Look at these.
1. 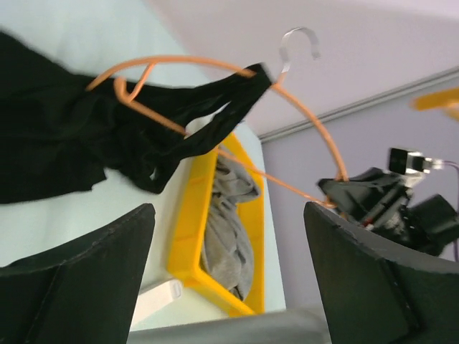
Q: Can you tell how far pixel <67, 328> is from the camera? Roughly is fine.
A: 72mm.
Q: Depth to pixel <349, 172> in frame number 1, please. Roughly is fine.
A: 949mm.
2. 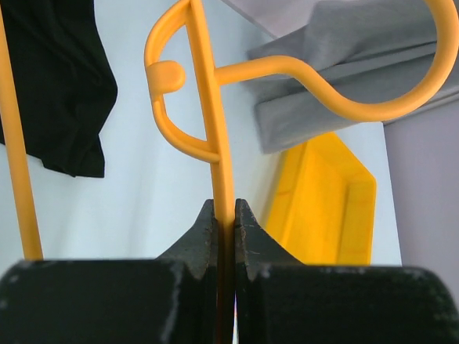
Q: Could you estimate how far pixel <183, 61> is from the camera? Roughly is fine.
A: 499mm.
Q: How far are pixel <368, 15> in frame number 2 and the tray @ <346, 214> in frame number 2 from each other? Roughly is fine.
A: 422mm.
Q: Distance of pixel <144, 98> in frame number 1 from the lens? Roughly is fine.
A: 368mm.
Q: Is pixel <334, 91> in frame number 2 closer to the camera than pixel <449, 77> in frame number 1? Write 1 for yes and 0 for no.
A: 1
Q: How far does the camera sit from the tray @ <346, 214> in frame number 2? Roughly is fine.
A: 689mm.
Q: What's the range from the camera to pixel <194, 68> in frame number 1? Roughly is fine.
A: 740mm.
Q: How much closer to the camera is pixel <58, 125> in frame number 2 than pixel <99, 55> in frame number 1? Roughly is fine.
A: 97mm.
